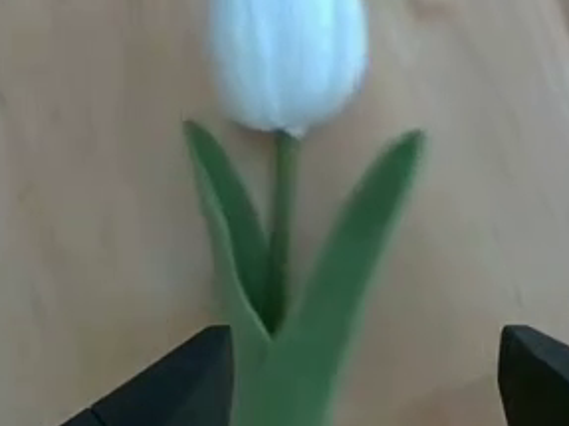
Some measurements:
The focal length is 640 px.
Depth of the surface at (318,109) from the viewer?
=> 12.8 centimeters
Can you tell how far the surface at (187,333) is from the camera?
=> 14.2 centimeters
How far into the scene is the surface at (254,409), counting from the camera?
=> 12.8 centimeters
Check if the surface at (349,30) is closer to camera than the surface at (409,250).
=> yep
